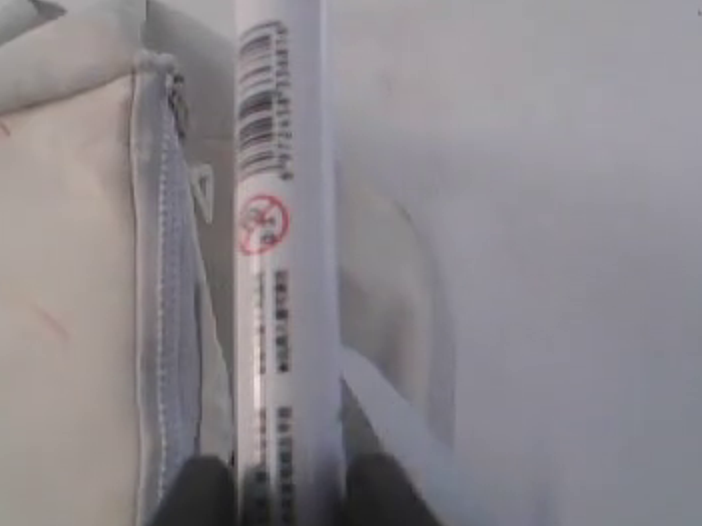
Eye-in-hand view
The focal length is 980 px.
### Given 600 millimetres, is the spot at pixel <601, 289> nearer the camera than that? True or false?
True.

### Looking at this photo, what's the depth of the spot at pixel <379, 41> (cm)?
49.4 centimetres.

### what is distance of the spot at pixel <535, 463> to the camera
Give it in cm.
38.1 centimetres.

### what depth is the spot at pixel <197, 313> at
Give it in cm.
30.6 centimetres.

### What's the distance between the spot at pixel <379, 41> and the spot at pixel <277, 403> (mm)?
404 millimetres.

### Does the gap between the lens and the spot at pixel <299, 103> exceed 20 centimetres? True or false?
False.

